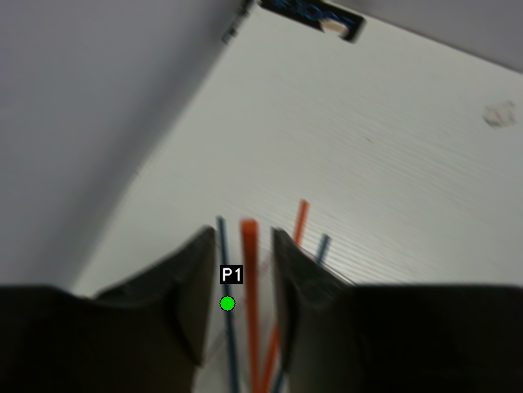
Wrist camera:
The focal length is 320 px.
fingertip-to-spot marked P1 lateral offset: Left by 1.8 centimeters
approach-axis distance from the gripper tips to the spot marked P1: 2.1 centimeters
